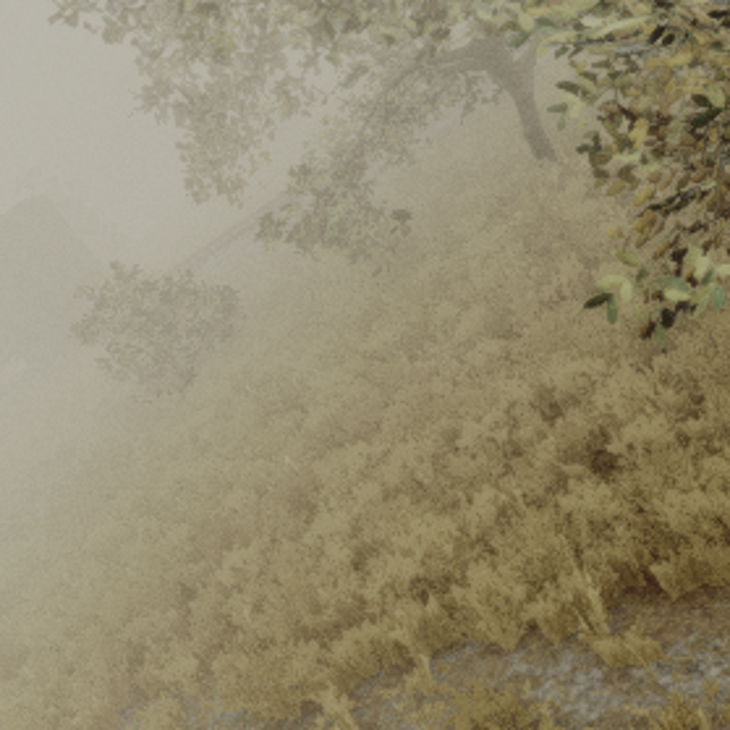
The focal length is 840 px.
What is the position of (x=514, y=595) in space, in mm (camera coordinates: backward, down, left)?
(-5726, 1601, -1000)

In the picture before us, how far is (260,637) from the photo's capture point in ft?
25.1

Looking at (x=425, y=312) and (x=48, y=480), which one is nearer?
(x=425, y=312)

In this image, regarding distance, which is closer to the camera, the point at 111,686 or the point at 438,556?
the point at 438,556

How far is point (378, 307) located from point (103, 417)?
851 cm

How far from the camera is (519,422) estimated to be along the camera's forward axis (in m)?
8.12

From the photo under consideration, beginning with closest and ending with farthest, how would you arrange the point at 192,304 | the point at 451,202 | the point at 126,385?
the point at 451,202 < the point at 192,304 < the point at 126,385

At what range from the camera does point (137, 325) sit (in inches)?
634

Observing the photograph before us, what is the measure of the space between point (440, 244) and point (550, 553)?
8701mm

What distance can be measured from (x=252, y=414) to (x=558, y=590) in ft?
23.0

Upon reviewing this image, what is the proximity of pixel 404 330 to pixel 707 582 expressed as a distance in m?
6.89

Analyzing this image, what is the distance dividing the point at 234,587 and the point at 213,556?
50cm

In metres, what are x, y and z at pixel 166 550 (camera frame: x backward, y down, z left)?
(-10.26, 2.39, 2.57)

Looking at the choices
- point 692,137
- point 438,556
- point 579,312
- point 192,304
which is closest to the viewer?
point 692,137

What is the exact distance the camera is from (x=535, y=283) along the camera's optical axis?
34.1 ft

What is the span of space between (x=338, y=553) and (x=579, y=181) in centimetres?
646

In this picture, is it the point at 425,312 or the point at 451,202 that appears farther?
the point at 451,202

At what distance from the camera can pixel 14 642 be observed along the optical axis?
1104 centimetres

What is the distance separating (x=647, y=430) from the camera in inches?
260

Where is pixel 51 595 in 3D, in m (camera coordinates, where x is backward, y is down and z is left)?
(-12.01, 3.53, 4.84)

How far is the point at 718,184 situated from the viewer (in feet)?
16.4

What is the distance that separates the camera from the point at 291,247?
22.4 meters
